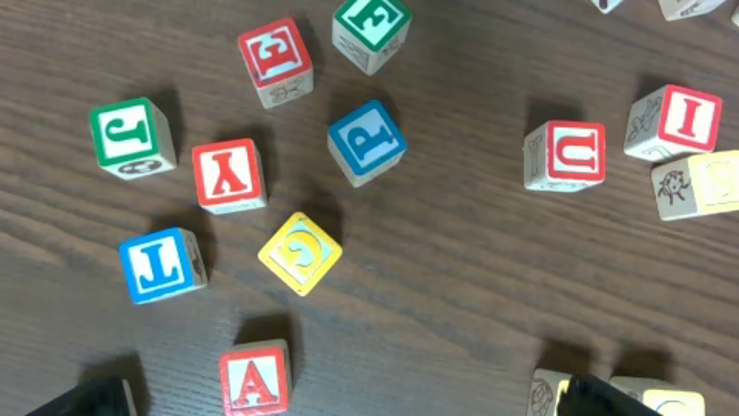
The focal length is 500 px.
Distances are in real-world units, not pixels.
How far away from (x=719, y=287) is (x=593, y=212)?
0.08 metres

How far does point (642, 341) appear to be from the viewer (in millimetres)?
276

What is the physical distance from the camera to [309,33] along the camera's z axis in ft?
0.93

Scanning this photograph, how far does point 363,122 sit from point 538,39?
0.406ft

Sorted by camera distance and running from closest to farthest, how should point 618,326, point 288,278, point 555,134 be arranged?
1. point 288,278
2. point 555,134
3. point 618,326

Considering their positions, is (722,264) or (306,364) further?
(722,264)

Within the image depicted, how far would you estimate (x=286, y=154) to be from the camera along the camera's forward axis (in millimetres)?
273

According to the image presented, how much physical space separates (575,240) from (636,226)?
0.04 m

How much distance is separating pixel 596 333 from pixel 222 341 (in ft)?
0.66

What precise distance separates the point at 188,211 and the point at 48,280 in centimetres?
8.2

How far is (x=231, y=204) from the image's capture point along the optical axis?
239 millimetres

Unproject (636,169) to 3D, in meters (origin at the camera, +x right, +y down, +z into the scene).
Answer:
(0.150, -0.021, 0.290)

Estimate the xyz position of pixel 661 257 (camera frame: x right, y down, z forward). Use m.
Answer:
(0.161, 0.027, 0.284)

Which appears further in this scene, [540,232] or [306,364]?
[540,232]

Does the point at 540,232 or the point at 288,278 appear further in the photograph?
the point at 540,232

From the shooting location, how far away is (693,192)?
25.9 centimetres

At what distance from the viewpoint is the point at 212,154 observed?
0.784 ft

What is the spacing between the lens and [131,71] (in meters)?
0.27

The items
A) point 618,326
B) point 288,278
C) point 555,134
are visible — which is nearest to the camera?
point 288,278

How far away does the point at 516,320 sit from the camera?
272mm

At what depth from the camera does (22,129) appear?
262 millimetres

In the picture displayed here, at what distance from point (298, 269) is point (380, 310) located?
5.6cm

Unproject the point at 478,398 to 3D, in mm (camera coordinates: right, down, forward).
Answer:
(57, 101, 264)
